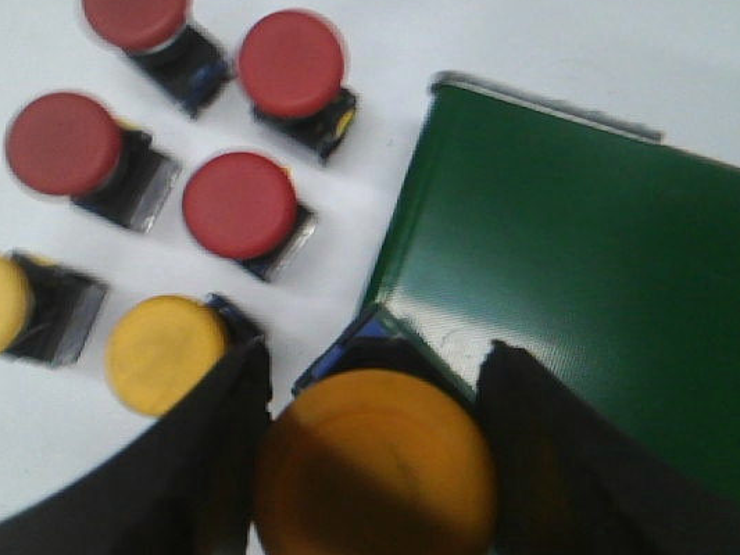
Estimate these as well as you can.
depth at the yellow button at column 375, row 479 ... 10.5cm
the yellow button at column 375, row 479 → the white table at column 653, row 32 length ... 28.0cm
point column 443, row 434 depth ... 10.7cm
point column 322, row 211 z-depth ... 30.2cm
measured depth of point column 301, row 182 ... 30.3cm
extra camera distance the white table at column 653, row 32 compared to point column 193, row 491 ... 22.5cm
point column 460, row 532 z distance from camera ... 10.4cm
